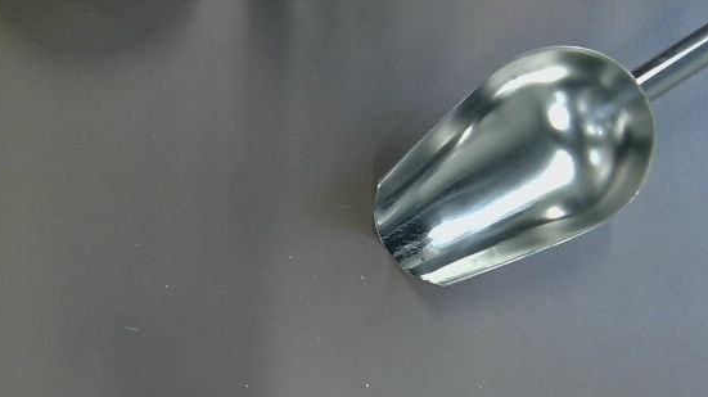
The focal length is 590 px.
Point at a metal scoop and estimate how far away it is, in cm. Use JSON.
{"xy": [519, 170], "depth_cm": 31.2}
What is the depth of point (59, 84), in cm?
35.2
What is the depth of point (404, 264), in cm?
33.6
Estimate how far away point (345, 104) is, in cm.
34.6
